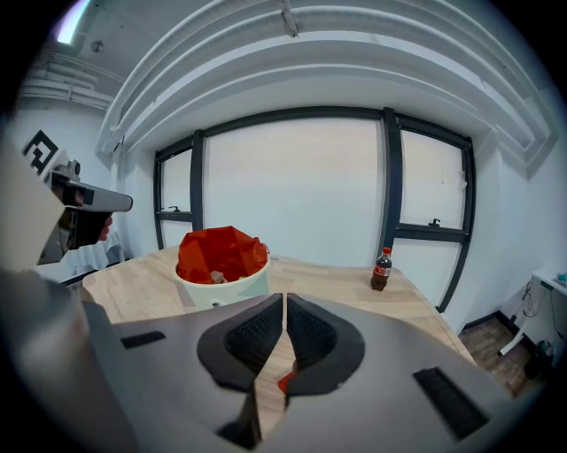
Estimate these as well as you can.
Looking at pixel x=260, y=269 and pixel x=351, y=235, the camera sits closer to pixel x=260, y=269.
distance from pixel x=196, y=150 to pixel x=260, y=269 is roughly 1450 millimetres
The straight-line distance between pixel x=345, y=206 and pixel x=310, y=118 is 746 millimetres.
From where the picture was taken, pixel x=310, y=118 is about 864 millimetres away.
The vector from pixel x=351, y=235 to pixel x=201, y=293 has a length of 1005 millimetres.
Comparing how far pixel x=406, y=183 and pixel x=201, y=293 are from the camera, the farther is pixel x=406, y=183.
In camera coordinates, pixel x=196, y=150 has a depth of 1068 millimetres.
